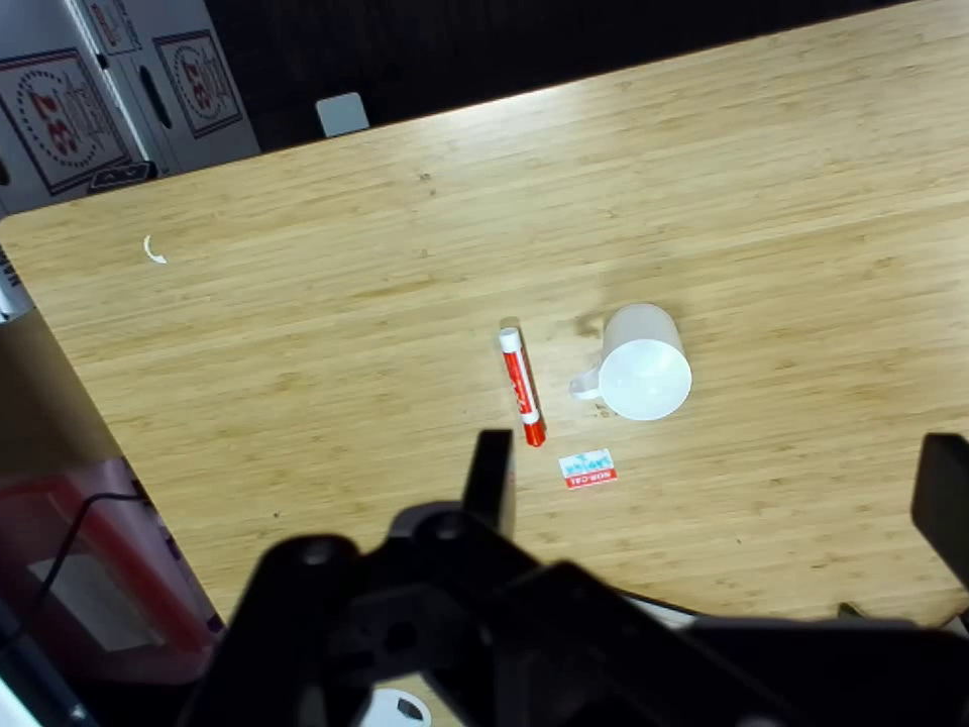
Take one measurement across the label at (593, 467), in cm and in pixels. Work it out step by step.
True span ≈ 5.0 cm
Endpoints: (563, 474), (613, 463)
Span in the image = √((613 - 563)² + (474 - 463)²) = 51 px
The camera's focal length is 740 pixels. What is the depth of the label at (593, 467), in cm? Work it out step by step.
Depth = focal length × true span / span in the image = 740 × 5.0 / 51 = 72.5 cm
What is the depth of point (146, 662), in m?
1.085
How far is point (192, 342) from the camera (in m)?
0.675
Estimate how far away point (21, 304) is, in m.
0.771
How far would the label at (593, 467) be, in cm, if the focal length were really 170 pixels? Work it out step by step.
Depth = focal length × true span / span in the image = 170 × 5.0 / 51 = 16.7 cm
